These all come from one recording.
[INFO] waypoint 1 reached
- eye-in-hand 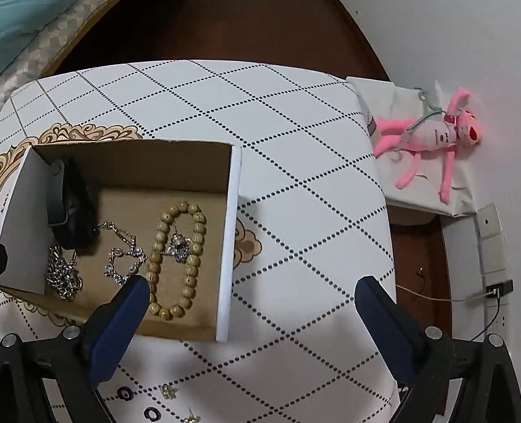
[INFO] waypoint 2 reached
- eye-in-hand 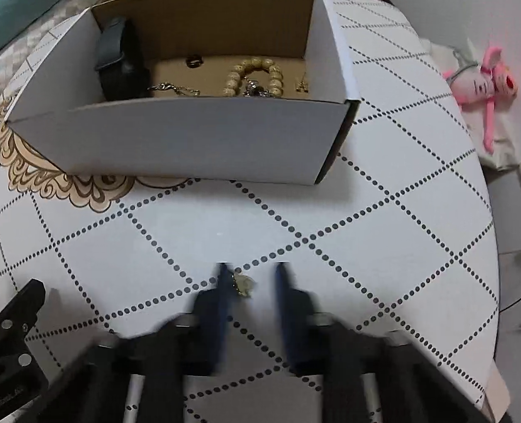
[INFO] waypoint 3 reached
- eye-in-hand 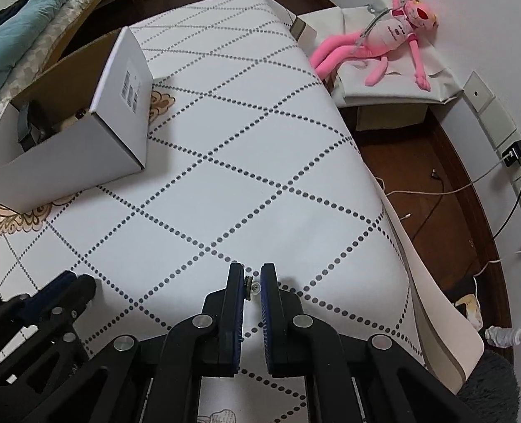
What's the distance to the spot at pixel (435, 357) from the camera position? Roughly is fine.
It's about 13 cm away.

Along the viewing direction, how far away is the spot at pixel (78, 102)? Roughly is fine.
Estimated at 21 cm.

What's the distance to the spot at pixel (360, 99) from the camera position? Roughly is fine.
About 50 cm.

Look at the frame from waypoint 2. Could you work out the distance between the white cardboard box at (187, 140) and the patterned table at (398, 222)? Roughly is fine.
About 13 cm, straight-line.

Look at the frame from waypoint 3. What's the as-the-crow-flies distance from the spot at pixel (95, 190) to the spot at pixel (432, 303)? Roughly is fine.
Somewhere around 29 cm.

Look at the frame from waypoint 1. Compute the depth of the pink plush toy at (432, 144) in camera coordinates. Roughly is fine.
The camera is 56 cm from the pink plush toy at (432, 144).

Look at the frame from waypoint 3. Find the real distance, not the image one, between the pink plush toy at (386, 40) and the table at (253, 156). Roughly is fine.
approx 62 cm

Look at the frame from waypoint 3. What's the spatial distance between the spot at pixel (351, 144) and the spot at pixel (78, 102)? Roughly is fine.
Somewhere around 28 cm.

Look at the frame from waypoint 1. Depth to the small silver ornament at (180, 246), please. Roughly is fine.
Looks like 20 cm.

